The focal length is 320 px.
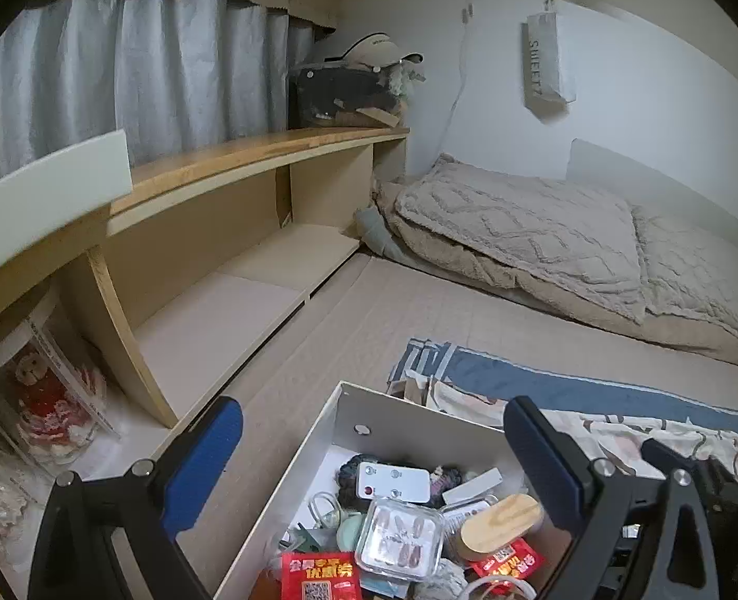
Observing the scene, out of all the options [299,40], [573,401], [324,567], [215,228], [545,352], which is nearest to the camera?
[324,567]

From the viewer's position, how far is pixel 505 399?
1.438 ft

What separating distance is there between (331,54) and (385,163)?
0.476 m

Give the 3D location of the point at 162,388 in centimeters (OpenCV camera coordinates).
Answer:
(-29.7, 12.5, 37.8)

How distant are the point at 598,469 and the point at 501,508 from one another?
9.52 inches

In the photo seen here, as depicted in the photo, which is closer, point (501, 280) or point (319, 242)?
point (501, 280)

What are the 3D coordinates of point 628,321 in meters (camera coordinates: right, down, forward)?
(0.645, 0.048, 0.602)

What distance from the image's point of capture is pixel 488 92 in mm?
830

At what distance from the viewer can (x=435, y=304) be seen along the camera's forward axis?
0.664 metres

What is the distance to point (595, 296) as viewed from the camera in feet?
2.085

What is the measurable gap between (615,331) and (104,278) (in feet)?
3.114

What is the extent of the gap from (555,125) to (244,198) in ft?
3.161

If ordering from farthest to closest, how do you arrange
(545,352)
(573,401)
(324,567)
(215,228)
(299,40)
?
(299,40) → (215,228) → (545,352) → (573,401) → (324,567)

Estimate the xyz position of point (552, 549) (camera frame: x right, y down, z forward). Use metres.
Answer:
(0.176, 0.237, 0.198)

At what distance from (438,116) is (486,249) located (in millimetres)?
552

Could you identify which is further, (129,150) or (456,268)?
(456,268)

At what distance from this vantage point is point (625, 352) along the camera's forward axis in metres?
0.563

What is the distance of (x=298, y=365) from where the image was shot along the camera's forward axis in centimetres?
48.4

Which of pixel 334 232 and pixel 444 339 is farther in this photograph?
pixel 334 232

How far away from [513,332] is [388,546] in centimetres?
50.7

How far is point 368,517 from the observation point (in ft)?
0.763

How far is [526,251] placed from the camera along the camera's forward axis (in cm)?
68.8

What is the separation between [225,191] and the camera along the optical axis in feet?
2.120
